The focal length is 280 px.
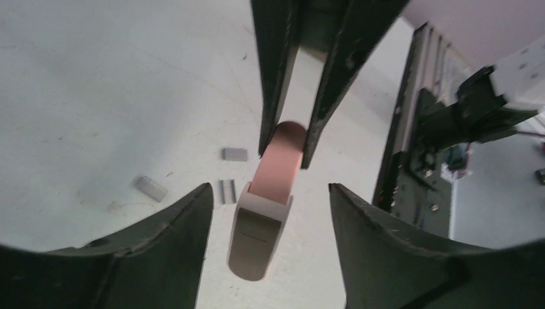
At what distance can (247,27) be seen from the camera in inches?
15.18

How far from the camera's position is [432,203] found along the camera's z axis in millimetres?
428

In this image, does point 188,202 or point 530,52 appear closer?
point 188,202

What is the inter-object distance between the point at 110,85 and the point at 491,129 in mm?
476

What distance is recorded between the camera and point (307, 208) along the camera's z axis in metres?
0.334

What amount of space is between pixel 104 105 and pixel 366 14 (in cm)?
25.9

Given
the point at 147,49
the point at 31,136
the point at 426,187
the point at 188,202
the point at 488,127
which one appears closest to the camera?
the point at 188,202

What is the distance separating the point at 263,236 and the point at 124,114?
0.689 ft

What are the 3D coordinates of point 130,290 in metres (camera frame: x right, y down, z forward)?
(-0.034, 0.032, 0.064)

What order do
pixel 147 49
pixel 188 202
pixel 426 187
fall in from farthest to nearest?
pixel 426 187 > pixel 147 49 > pixel 188 202

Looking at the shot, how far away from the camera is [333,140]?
38.8cm

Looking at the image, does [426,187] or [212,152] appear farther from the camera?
[426,187]

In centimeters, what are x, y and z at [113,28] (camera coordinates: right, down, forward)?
(-17.6, -13.9, 29.9)

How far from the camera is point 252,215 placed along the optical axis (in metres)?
0.143

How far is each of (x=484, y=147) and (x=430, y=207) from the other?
261mm

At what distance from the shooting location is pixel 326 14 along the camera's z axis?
141 millimetres

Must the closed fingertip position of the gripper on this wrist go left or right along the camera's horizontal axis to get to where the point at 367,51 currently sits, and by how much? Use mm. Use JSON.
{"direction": "right", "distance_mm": 43}

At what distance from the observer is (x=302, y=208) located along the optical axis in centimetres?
33.1

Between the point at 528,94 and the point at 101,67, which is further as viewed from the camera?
the point at 528,94

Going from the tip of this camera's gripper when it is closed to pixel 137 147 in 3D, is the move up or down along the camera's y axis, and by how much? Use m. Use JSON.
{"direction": "up", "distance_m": 0.026}

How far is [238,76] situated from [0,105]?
0.229m

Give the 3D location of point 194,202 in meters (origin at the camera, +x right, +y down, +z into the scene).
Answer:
(-0.033, 0.019, 0.114)

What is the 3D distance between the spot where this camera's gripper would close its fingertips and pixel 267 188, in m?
0.002

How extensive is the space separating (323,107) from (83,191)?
22.2cm

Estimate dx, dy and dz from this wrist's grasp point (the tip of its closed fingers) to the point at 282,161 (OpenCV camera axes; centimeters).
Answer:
(0.6, -1.4, 1.2)

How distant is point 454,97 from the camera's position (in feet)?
1.874

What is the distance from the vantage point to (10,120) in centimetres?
23.3
